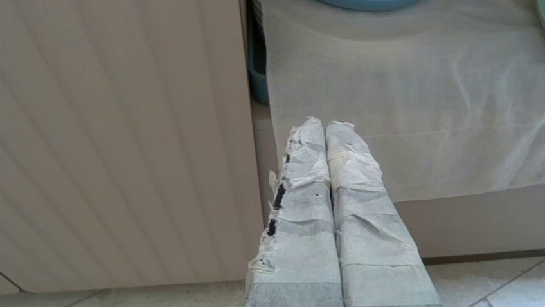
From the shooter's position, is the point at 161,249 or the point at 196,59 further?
the point at 161,249

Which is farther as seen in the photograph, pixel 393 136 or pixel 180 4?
pixel 393 136

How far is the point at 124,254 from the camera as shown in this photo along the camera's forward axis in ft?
1.985

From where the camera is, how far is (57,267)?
0.628 meters

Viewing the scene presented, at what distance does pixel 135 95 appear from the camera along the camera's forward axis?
0.380m

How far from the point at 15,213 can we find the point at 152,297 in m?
0.309

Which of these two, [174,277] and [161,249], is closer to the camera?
[161,249]

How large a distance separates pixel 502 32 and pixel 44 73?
0.447 meters

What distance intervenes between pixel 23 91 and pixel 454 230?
0.605m

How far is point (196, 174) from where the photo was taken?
472 millimetres

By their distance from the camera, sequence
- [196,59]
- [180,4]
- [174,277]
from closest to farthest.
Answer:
[180,4], [196,59], [174,277]

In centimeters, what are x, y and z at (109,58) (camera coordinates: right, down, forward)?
(-13.3, -7.7, 34.8)

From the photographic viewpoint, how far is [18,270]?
2.088 feet

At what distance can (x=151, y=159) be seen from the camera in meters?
0.448

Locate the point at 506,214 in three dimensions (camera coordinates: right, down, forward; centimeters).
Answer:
(35.7, 9.3, 62.2)

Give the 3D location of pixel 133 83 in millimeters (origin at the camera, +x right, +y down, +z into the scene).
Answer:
(-121, -61, 369)

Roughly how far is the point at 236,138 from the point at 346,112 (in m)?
0.117

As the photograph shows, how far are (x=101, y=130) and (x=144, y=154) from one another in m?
0.049

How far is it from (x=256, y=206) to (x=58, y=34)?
0.293 m

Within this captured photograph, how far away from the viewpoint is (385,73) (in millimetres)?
418

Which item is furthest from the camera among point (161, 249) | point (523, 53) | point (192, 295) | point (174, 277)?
point (192, 295)

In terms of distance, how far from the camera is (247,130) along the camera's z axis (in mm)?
422

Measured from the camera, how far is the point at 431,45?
421mm
